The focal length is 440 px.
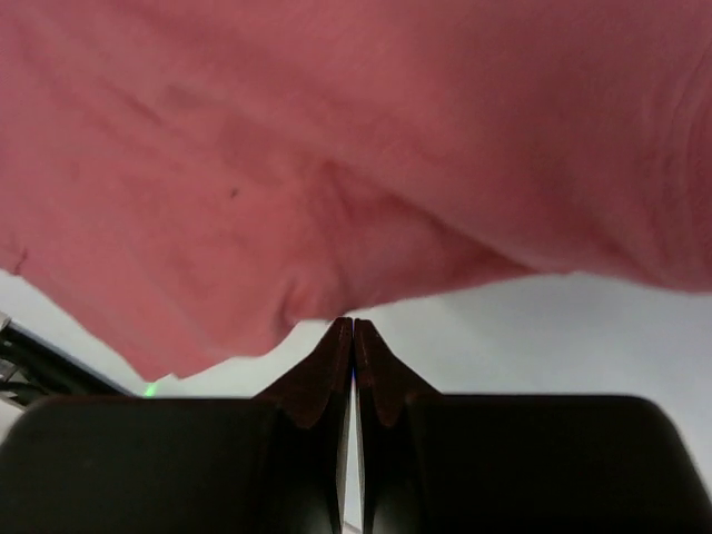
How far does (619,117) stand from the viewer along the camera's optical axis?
0.12 meters

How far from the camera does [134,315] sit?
0.706 ft

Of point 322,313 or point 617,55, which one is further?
point 322,313

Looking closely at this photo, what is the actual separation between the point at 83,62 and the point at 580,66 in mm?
151

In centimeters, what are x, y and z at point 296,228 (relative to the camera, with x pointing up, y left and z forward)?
(1.4, 2.1, 16.7)

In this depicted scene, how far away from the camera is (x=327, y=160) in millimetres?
149

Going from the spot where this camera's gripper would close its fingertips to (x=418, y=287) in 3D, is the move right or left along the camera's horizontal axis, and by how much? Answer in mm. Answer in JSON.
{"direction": "right", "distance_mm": 26}

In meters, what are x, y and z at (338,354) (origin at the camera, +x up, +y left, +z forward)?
(-0.021, 0.003, 0.105)

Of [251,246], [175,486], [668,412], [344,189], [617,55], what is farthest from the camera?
[668,412]

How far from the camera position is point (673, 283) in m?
0.15

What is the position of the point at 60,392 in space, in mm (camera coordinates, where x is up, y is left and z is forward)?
(-85, 194, 288)

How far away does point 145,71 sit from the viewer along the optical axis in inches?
5.35

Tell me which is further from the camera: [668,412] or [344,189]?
[668,412]

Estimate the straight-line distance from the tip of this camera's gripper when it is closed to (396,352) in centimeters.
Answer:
6.8

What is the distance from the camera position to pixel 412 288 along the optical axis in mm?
171

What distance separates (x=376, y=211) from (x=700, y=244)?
4.07 inches

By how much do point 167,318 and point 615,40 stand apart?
0.671 ft

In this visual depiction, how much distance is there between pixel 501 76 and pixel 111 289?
0.623 ft

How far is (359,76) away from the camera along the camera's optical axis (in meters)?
0.13

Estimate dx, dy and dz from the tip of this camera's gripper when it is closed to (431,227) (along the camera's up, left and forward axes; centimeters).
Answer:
(3.4, -2.8, 0.5)

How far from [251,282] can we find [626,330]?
156 mm

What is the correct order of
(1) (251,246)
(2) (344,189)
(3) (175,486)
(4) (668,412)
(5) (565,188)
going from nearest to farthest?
1. (3) (175,486)
2. (5) (565,188)
3. (2) (344,189)
4. (1) (251,246)
5. (4) (668,412)

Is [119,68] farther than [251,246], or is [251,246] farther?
[251,246]

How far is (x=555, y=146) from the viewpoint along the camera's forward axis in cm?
13.1

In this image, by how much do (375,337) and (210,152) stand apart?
89 millimetres

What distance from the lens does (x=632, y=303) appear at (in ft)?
0.54

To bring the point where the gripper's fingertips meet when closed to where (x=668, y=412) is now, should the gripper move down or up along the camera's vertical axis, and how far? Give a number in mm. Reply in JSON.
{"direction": "down", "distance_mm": 48}
